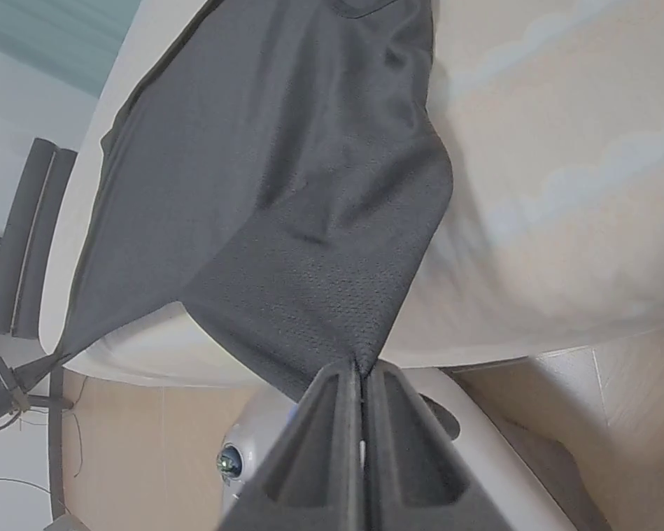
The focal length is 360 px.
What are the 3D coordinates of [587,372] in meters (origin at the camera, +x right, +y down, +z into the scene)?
(0.351, 0.167, 0.445)

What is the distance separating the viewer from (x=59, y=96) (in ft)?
6.609

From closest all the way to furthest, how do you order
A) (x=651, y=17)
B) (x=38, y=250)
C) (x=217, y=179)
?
(x=651, y=17) → (x=217, y=179) → (x=38, y=250)

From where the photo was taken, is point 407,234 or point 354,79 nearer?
point 407,234

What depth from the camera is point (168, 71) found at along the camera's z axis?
470 millimetres

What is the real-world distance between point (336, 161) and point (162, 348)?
0.870 ft

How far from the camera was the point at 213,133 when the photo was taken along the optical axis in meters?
0.309

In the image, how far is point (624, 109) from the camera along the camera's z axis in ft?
0.358

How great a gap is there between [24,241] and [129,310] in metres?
2.161

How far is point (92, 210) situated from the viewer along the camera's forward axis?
0.547m

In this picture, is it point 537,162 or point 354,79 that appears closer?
point 537,162

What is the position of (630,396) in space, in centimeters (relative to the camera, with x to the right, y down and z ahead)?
(38.9, 19.7, 39.8)

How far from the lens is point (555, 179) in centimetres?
12.9

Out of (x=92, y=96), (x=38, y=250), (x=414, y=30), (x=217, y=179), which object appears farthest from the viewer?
(x=92, y=96)

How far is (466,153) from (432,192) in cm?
2.9

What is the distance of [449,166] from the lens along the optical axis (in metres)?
0.152

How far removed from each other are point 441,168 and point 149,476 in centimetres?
150.7

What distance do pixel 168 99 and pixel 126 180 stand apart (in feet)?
0.420

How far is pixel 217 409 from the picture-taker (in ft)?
3.196

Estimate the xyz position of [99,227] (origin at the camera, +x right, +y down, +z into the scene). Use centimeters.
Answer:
(-35.3, -4.2, 49.9)

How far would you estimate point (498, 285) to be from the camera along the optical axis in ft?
0.492

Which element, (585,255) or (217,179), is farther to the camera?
(217,179)

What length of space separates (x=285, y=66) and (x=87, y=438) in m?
2.189
